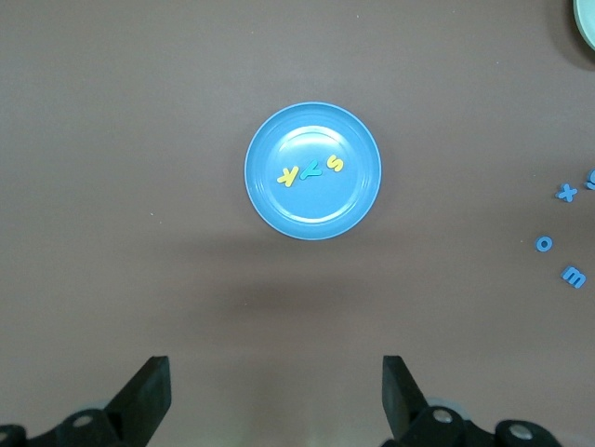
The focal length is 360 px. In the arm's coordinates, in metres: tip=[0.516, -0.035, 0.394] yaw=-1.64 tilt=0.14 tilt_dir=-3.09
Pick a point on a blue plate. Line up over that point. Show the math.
Blue plate: pixel (280, 209)
Where the gripper would land: (288, 211)
Offset right in the picture ≈ -0.012 m
Offset up in the picture ≈ 0.002 m
Picture right, in the arm's axes = (cos(yaw), sin(yaw)) = (cos(-1.64), sin(-1.64)) = (-0.069, -0.998)
Picture up, in the arm's axes = (-sin(yaw), cos(yaw)) = (0.998, -0.069)
Move = offset right × picture right + offset up × picture up = -0.012 × (-0.069, -0.998) + 0.002 × (0.998, -0.069) = (0.003, 0.012) m
New position = tip + move = (0.516, -0.035) + (0.003, 0.012) = (0.519, -0.023) m
Length of the move = √(0.003² + 0.012²) = 0.012 m
Already lined up (within 0.02 m)? 0.012 < 0.02, so yes
